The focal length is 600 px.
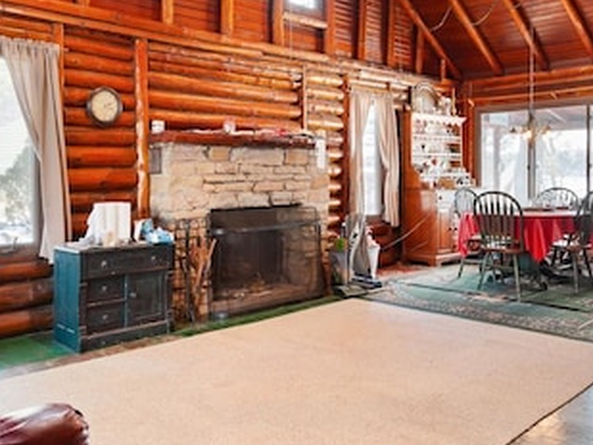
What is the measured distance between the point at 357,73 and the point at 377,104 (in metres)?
0.56

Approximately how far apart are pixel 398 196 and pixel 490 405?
5564 mm

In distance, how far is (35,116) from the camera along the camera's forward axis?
200 inches

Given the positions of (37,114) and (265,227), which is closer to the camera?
(37,114)

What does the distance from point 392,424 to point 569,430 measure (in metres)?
0.92

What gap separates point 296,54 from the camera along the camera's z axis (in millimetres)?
7327

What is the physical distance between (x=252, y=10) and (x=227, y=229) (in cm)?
270

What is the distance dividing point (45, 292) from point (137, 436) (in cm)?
263

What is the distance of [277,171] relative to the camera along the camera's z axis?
6514 mm

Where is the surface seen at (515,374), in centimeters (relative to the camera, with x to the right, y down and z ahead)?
(145, 101, 415)

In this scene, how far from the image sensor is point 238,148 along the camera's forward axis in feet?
20.1

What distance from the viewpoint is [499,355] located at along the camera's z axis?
15.0 feet

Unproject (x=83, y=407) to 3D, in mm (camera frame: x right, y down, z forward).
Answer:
(-1243, 1071, 3536)

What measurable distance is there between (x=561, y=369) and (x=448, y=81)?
6.52 metres

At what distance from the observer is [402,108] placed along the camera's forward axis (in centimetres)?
904

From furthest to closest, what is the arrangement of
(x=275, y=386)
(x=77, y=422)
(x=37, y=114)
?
1. (x=37, y=114)
2. (x=275, y=386)
3. (x=77, y=422)

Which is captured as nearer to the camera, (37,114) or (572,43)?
(37,114)

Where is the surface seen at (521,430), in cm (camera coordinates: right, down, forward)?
(117, 109, 329)

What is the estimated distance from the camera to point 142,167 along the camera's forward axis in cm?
584

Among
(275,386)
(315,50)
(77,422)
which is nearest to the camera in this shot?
(77,422)

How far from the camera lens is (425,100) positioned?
937 cm

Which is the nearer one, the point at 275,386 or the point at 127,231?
the point at 275,386

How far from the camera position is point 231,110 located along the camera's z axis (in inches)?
265
